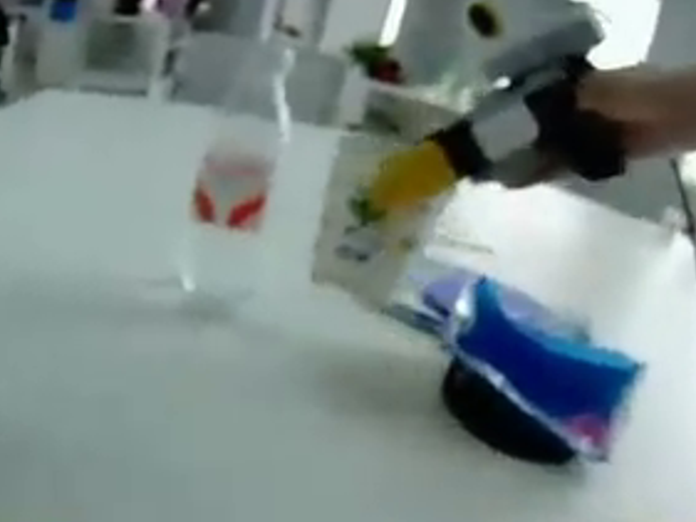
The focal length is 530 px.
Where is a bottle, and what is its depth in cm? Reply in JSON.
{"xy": [221, 253], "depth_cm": 32.6}
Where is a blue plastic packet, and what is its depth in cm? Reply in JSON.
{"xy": [568, 384], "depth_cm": 30.8}
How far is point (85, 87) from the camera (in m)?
2.184
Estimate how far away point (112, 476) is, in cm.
21.1
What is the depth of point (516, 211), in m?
0.875
